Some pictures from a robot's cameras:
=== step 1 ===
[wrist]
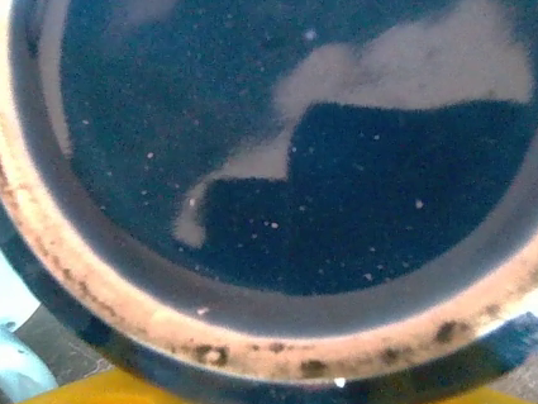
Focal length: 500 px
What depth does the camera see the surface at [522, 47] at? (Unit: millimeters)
~49 millimeters
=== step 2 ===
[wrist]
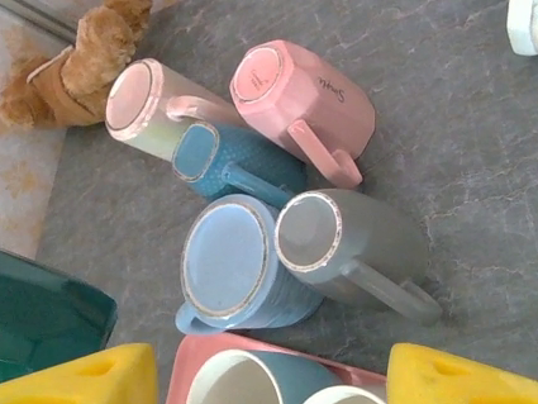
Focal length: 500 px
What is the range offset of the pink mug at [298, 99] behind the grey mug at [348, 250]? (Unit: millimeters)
~58 millimeters
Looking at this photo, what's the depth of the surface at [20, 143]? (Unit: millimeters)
~778 millimeters
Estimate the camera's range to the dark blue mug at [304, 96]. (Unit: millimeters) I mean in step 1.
~53 millimeters
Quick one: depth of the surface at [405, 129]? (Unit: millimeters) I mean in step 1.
~51 millimeters
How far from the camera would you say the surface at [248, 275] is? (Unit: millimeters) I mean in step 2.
~362 millimeters
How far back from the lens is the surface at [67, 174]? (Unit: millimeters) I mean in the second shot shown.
~747 millimeters
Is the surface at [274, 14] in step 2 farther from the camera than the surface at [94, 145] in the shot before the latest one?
Yes
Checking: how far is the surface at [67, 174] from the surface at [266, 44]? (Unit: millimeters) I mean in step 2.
~486 millimeters
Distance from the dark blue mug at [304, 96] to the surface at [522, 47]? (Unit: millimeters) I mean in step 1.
~23 millimeters
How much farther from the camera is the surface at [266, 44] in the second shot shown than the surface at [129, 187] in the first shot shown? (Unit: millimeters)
318 millimeters
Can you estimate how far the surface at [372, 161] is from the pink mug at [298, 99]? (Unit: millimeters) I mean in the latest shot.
~98 millimeters
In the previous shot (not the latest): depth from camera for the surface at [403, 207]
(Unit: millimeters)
~51 millimeters
